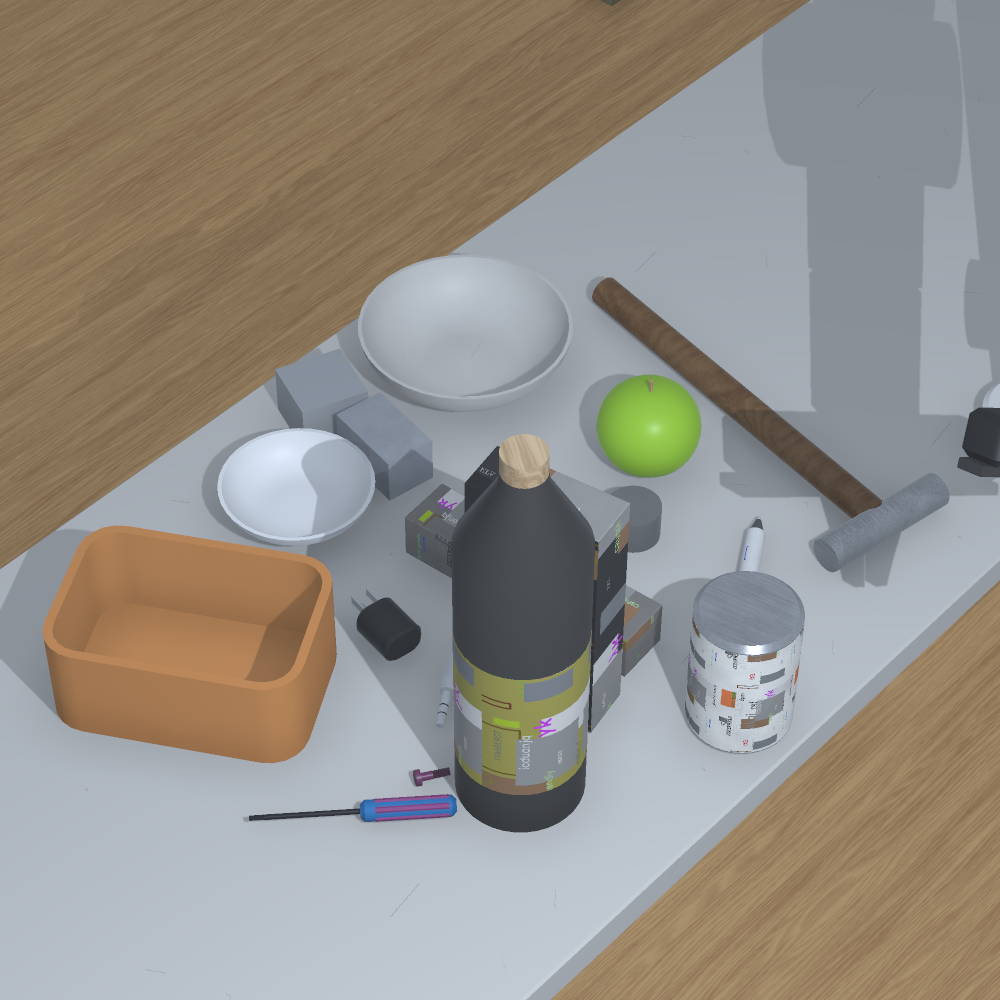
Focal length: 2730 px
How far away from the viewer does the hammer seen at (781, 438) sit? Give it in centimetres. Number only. 203
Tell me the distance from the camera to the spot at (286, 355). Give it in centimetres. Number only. 341
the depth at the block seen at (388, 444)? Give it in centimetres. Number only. 201
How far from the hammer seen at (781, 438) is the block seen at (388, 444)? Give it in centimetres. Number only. 29
